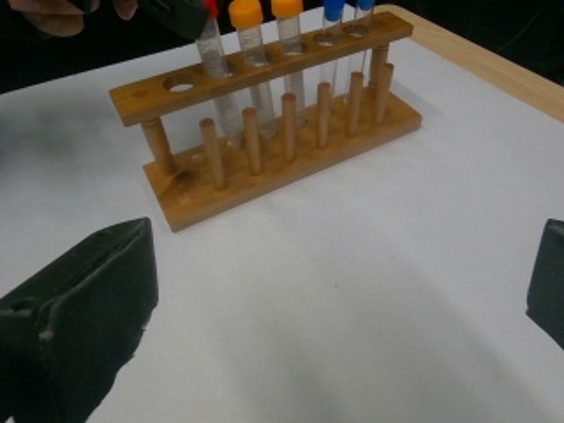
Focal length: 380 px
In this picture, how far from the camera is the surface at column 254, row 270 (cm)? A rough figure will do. About 26 centimeters
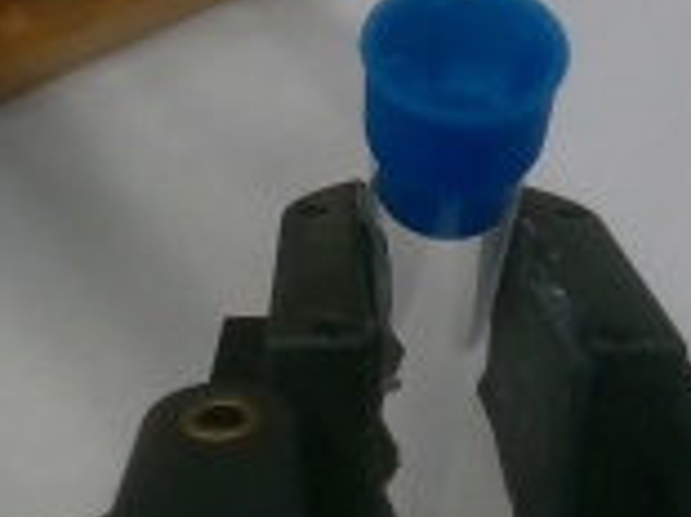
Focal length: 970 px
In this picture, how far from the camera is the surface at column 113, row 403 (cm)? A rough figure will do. About 23 centimeters
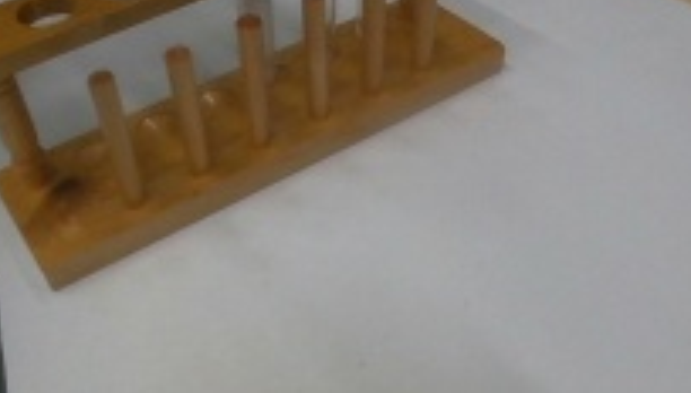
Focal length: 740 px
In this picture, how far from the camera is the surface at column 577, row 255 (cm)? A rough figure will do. About 29 centimeters
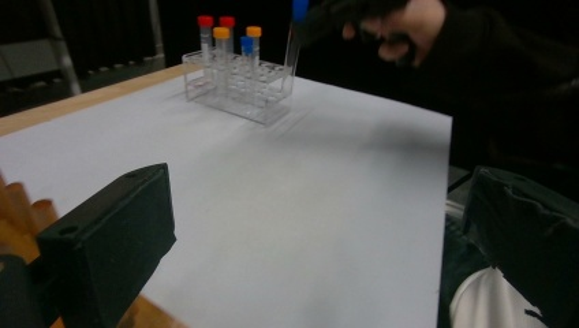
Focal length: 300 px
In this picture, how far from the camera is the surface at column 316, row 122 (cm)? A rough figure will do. About 47 centimeters
